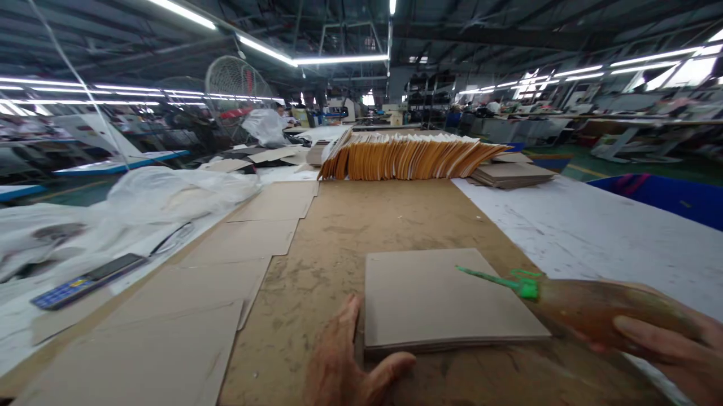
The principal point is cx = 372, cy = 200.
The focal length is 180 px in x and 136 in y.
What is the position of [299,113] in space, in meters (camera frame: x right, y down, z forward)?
(-1.210, -1.927, 2.948)

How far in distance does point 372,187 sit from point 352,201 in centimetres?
14.3

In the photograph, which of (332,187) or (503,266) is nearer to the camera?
(503,266)

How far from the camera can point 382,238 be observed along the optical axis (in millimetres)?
417

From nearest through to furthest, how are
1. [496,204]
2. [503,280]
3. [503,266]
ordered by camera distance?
1. [503,280]
2. [503,266]
3. [496,204]

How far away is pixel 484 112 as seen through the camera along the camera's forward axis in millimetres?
5789

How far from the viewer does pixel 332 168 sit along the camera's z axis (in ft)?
2.38

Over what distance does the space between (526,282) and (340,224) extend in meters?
0.38

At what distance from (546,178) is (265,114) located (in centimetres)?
153.8

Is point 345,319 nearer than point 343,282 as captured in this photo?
Yes

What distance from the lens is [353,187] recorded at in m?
0.69

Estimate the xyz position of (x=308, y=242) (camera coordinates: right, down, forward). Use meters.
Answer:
(-0.150, 0.131, 0.411)

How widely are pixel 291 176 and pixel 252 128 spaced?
676mm

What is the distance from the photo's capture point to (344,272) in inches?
13.23

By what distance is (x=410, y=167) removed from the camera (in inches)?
27.20

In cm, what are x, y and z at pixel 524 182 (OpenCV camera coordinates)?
(54.1, -8.5, 62.7)

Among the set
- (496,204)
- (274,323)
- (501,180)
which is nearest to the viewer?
(274,323)

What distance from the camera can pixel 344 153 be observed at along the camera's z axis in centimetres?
66.6

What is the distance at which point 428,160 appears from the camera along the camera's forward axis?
67.3 cm

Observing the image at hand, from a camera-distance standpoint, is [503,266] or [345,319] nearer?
[345,319]

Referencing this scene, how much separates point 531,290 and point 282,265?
392 millimetres

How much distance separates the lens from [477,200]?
57.0cm

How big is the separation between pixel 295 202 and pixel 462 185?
2.014 feet
